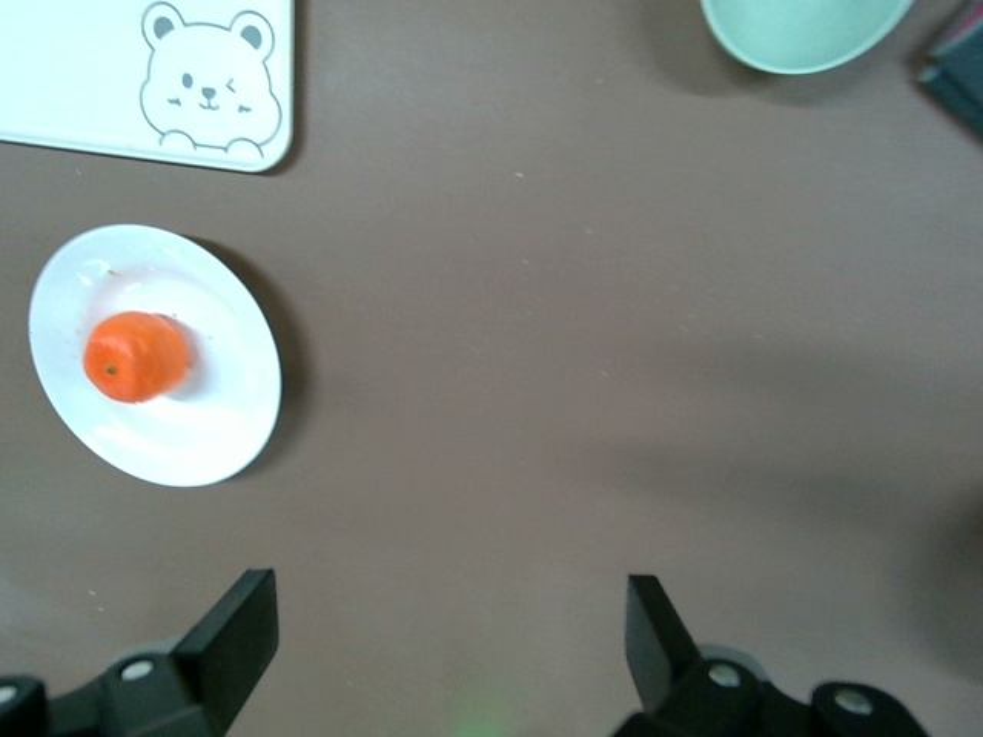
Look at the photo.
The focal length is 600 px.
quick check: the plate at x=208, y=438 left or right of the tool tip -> Left.
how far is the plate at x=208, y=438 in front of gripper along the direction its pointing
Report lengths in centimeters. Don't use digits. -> Thirty-six centimetres.
